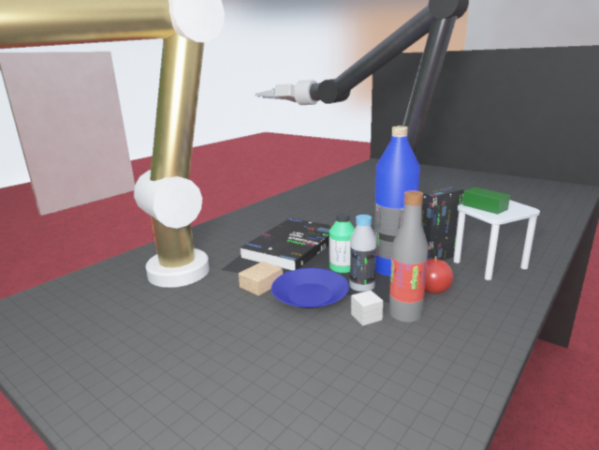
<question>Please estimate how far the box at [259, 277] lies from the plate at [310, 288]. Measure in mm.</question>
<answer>roughly 106 mm</answer>
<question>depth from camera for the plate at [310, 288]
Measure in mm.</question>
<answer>Looks like 876 mm.</answer>
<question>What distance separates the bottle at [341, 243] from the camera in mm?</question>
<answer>I'd say 920 mm.</answer>
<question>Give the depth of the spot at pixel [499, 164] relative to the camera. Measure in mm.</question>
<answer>I'd say 1654 mm.</answer>
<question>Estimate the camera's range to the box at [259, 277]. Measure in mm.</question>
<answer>It's 863 mm away.</answer>
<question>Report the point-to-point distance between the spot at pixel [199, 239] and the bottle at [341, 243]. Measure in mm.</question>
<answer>426 mm</answer>
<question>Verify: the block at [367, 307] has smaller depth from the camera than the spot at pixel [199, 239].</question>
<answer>yes</answer>
